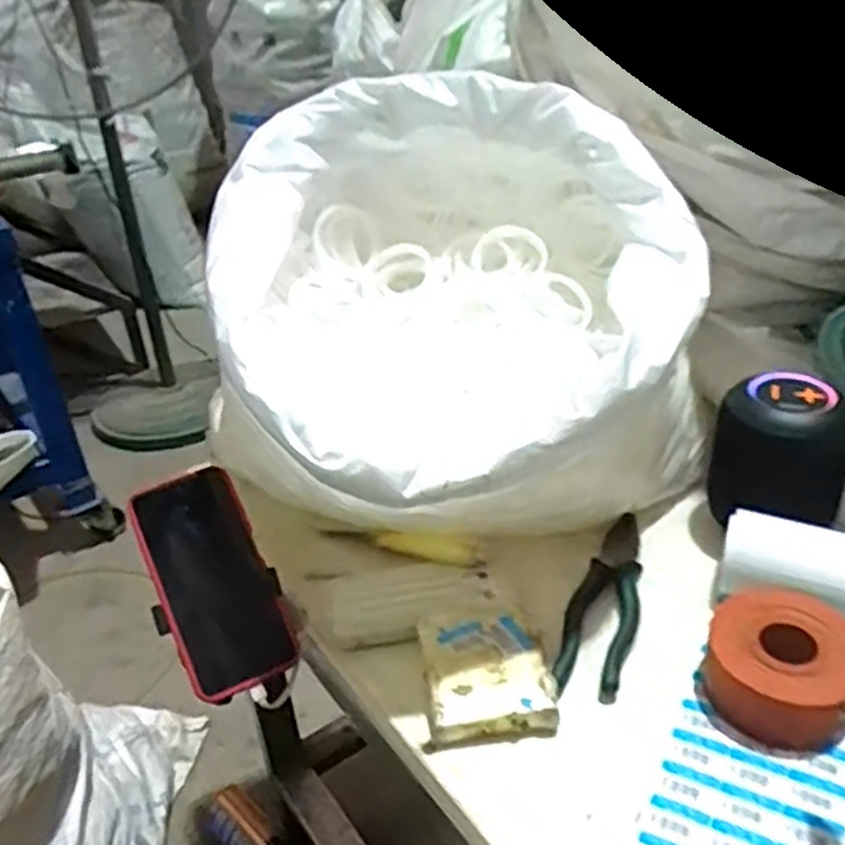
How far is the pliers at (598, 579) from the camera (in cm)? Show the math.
Edge pixels: (637, 526), (599, 698)
Physical span across the view ~ 13.8 cm
Span in the image = sqrt((637 - 599)**2 + (698 - 526)**2) = 176 px
Focal length ~ 840 px
Distance from the camera = focal length * physical span / span in the image = 840 * 13.8 / 176 = 65.9 cm
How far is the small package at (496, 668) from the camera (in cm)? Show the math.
Edge pixels: (482, 607), (497, 738)
Physical span across the view ~ 9.3 cm
Span in the image = sqrt((497 - 482)**2 + (738 - 607)**2) = 132 px
Distance from the camera = focal length * physical span / span in the image = 840 * 9.3 / 132 = 59.2 cm
